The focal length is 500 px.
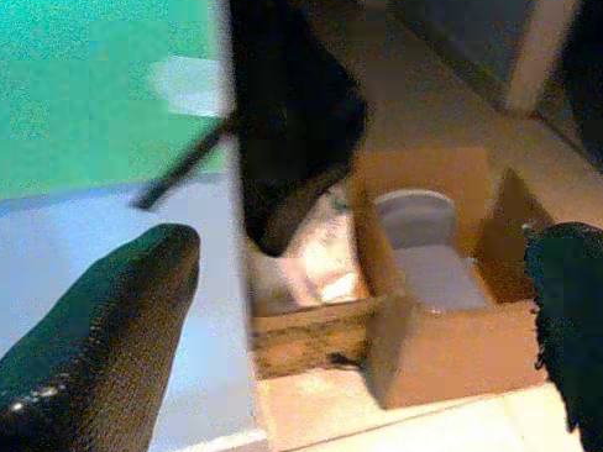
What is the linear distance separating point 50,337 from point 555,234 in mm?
85

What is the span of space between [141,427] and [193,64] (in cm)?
30.8

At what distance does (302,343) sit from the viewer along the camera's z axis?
0.856 meters

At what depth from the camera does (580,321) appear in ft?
0.265

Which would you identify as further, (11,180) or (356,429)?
(356,429)

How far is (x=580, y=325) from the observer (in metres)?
0.081

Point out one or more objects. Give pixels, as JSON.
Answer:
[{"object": "open brown cardboard box", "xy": [444, 274]}]

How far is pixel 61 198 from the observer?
0.393m

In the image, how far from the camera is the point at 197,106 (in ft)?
1.209

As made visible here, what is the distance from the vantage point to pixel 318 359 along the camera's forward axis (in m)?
0.894

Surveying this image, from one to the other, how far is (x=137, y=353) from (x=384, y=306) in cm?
76.3

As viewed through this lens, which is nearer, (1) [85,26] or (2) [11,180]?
(1) [85,26]

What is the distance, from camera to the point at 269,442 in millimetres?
844

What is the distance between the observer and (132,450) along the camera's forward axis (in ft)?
0.246

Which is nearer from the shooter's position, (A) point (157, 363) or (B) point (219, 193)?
(A) point (157, 363)

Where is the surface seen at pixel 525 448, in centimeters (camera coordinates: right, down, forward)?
(37.3, 37.0, 83.7)

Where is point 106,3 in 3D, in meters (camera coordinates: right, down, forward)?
(-0.120, -0.137, 0.305)

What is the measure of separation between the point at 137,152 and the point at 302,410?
0.630 metres
